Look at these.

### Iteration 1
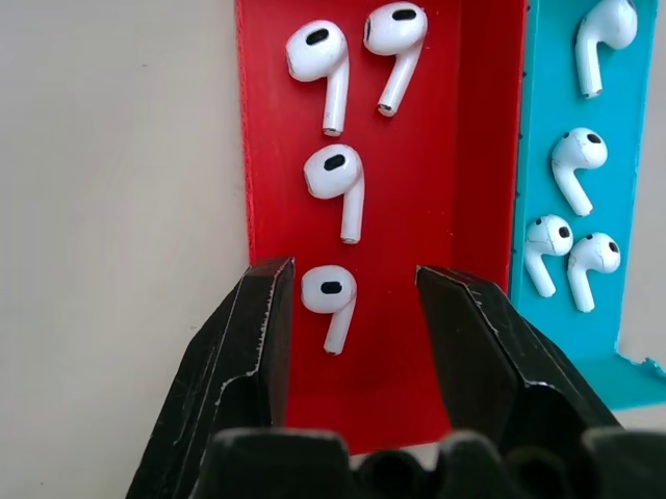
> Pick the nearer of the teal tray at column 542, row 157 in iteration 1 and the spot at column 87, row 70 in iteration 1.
spot at column 87, row 70 in iteration 1
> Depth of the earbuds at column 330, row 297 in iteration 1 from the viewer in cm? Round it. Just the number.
12

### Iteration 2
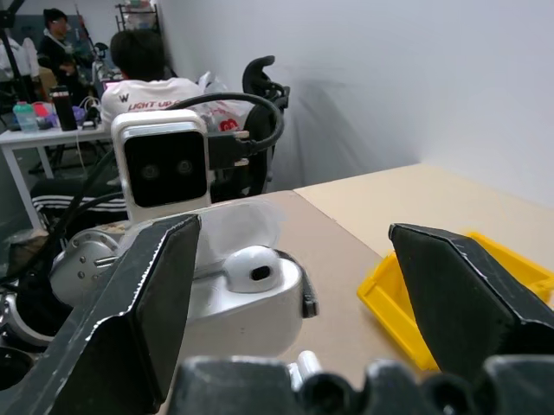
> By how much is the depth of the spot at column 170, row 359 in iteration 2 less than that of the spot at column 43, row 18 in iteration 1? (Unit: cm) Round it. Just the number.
3

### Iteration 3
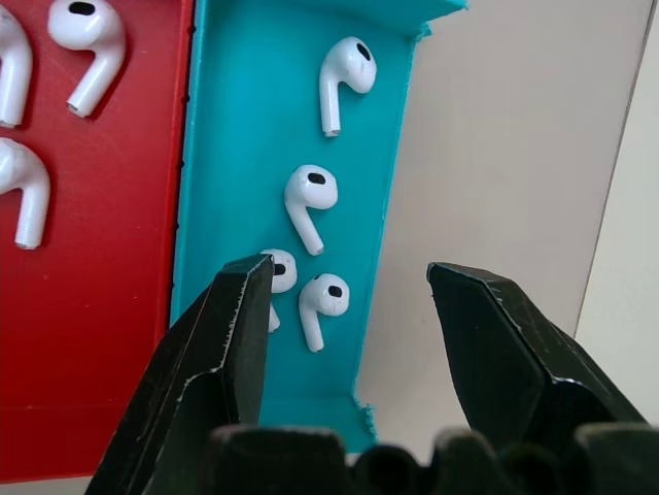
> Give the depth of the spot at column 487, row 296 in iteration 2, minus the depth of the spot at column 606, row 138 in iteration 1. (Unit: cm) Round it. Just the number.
-8

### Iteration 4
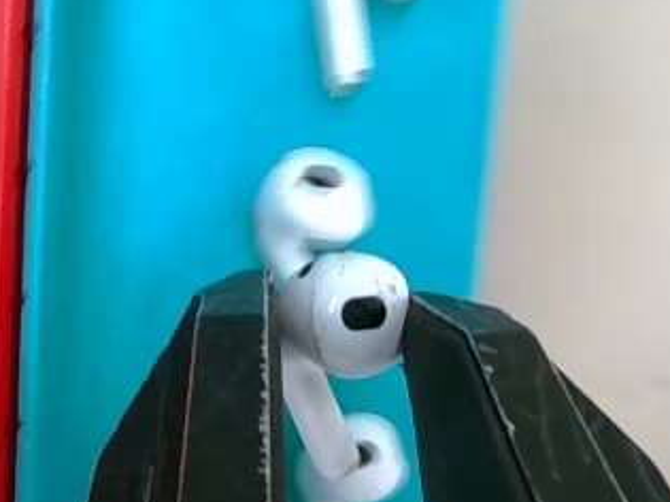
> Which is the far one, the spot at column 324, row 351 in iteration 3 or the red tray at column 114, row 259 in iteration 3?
spot at column 324, row 351 in iteration 3
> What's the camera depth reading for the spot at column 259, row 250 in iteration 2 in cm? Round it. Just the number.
14

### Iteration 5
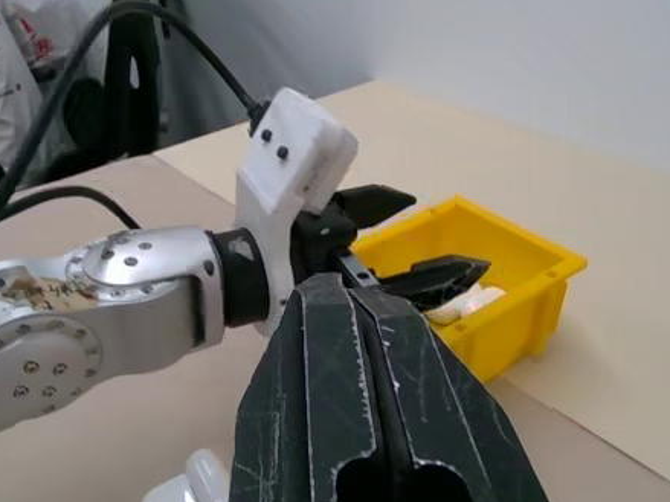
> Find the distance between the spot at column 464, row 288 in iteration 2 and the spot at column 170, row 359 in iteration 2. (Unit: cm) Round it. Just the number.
6
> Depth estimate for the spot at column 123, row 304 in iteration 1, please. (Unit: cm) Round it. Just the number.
12
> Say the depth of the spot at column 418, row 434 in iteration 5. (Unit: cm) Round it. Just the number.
6
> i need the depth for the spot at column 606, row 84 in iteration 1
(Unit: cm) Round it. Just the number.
14
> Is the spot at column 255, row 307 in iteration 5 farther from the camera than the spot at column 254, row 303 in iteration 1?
Yes
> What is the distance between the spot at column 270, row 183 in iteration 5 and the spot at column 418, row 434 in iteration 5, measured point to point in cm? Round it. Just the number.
21
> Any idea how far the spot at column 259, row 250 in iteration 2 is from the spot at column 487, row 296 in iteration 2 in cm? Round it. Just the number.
9
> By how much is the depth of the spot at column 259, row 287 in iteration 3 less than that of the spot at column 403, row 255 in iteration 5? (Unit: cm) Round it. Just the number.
35
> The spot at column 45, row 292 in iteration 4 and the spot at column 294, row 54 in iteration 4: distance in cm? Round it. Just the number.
5
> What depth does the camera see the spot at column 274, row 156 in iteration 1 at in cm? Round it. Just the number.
12
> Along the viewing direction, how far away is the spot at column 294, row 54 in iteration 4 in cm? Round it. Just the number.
13
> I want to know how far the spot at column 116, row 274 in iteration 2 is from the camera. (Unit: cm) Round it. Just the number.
6
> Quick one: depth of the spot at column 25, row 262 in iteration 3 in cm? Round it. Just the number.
12
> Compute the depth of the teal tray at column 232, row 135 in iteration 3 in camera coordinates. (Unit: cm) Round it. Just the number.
13
